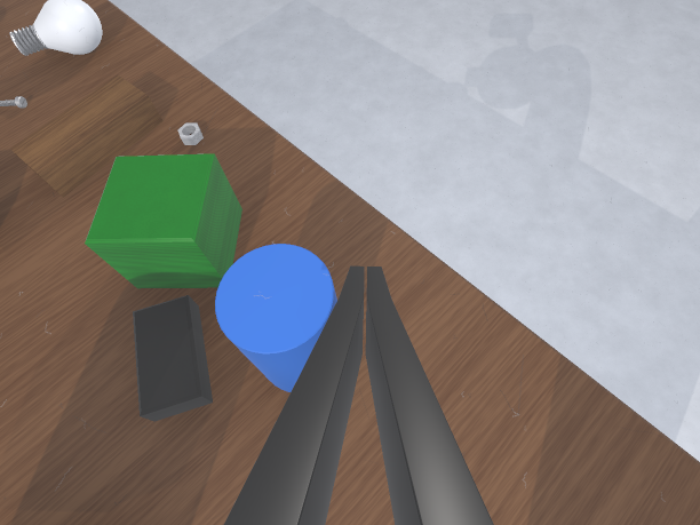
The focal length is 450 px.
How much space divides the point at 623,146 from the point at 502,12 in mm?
610

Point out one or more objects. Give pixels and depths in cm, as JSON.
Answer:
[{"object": "bulb", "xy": [61, 28], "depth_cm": 31.1}, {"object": "nut", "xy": [188, 130], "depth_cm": 29.0}, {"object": "bolt", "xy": [17, 102], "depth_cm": 31.1}, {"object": "block", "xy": [170, 359], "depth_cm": 20.3}, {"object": "cylinder", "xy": [276, 308], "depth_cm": 15.9}]

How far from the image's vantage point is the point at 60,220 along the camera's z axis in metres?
0.267

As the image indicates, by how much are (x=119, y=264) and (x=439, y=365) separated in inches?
6.29

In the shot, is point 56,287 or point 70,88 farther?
point 70,88

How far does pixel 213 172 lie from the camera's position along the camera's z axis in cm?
21.5

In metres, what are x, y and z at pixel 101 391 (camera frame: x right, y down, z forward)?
(-0.119, 0.062, 0.216)

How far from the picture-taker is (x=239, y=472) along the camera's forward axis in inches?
7.64

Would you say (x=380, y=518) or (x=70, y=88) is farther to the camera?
(x=70, y=88)

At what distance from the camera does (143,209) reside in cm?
20.3

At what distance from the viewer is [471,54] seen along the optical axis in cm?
130.7

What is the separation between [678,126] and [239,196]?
128.3 centimetres

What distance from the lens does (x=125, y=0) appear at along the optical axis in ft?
5.152

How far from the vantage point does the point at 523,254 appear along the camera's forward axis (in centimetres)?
98.5

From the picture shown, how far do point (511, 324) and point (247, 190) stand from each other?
16.6 cm

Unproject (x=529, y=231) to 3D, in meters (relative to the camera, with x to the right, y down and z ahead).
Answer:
(0.409, -0.071, 1.011)

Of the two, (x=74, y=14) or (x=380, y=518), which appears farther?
(x=74, y=14)

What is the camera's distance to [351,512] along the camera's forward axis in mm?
184
